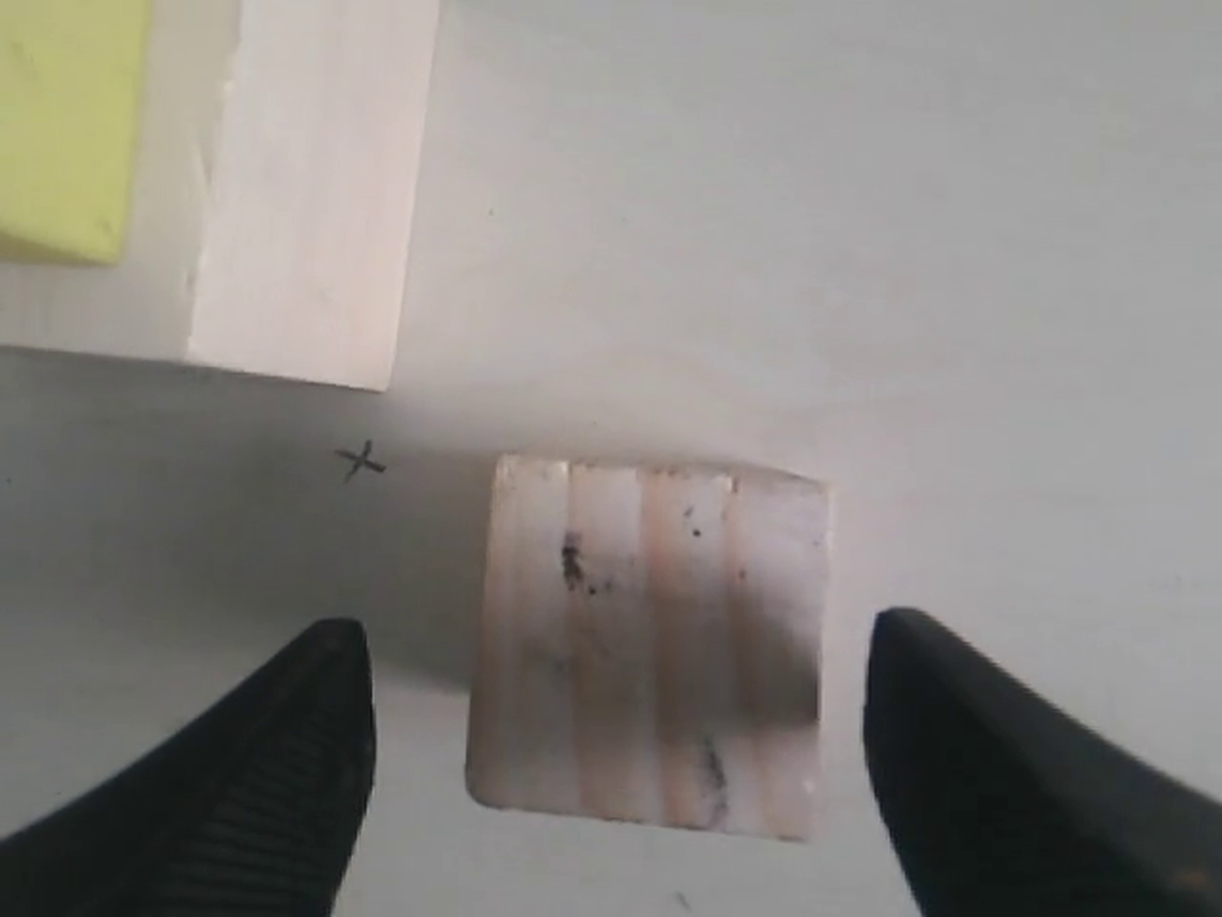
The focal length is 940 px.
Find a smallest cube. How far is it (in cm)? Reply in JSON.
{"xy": [646, 692], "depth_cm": 13.3}
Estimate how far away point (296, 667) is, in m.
0.10
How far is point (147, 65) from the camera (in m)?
0.11
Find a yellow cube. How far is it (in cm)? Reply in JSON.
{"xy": [69, 52], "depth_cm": 9.7}
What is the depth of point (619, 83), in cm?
18.8
